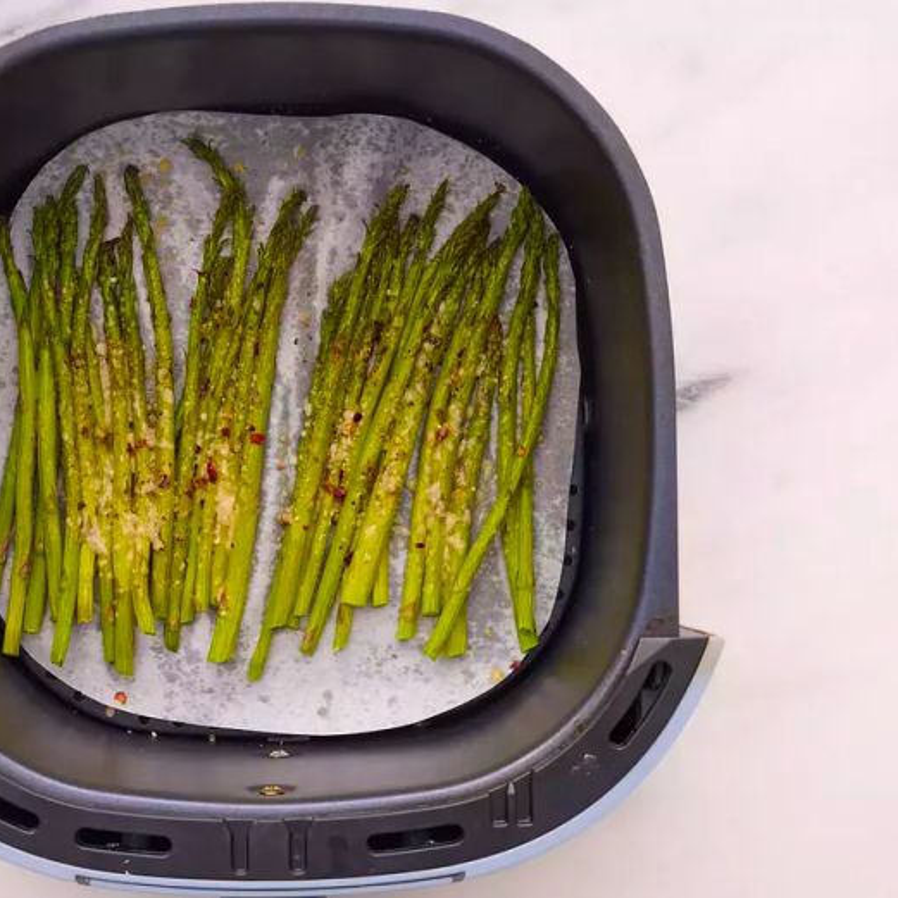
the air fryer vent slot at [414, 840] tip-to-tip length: 1.1 inches
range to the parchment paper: 24.2 inches
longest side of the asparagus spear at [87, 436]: 6.1 inches
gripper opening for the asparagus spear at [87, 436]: 0.3 inches
